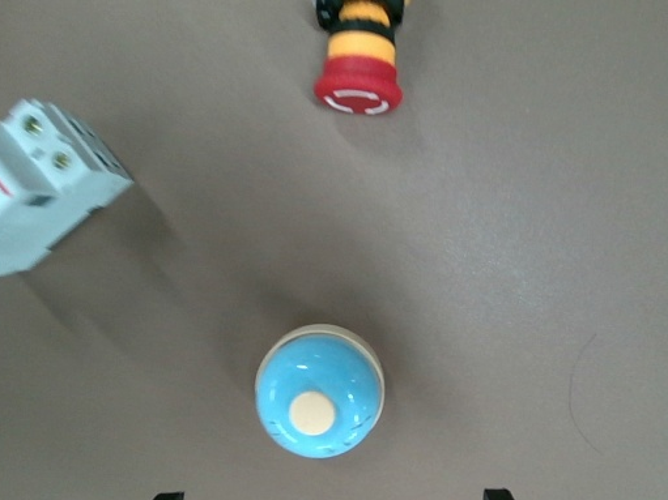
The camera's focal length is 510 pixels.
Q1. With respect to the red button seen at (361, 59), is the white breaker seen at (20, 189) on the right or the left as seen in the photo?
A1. left

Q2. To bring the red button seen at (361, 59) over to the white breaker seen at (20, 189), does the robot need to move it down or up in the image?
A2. down

